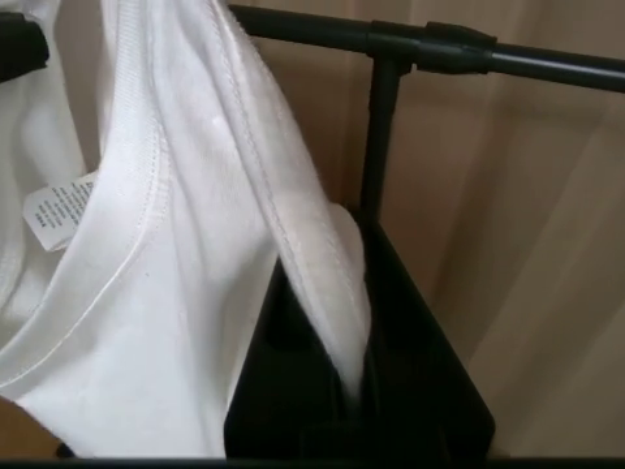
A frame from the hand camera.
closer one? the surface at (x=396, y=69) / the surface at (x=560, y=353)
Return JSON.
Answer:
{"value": "surface at (x=396, y=69)"}
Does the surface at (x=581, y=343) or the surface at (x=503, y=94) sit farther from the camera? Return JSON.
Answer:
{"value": "surface at (x=581, y=343)"}
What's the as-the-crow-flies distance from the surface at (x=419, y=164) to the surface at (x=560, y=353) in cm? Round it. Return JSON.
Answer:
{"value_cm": 46}
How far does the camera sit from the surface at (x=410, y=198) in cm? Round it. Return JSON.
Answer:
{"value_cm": 70}
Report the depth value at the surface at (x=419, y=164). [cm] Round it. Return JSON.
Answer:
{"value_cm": 65}
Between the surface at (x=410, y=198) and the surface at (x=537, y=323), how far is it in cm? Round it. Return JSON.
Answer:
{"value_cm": 33}
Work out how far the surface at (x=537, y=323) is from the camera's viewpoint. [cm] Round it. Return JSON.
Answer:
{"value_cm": 76}
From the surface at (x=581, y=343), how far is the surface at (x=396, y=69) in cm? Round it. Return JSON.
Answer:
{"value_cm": 68}
